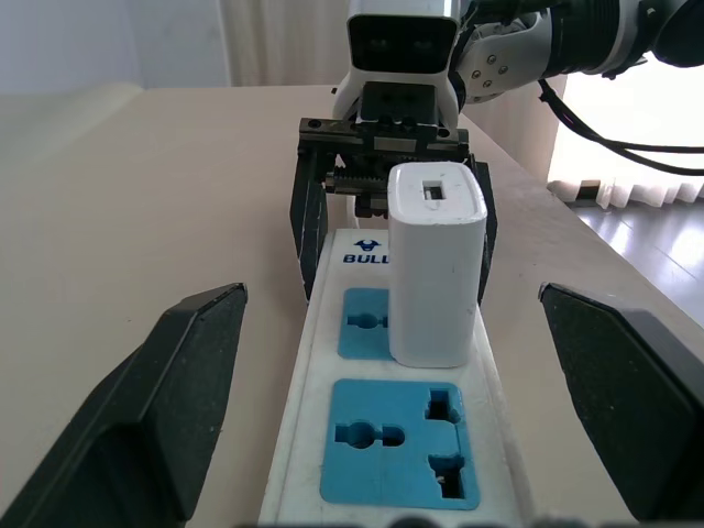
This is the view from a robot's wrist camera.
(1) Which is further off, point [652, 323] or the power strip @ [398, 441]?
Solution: the power strip @ [398, 441]
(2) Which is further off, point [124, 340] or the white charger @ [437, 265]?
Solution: point [124, 340]
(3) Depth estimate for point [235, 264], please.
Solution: 9.6 in
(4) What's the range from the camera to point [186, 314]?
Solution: 3.0 in
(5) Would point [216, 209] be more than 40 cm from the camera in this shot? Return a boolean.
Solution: false
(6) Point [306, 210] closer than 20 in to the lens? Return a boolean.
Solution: true
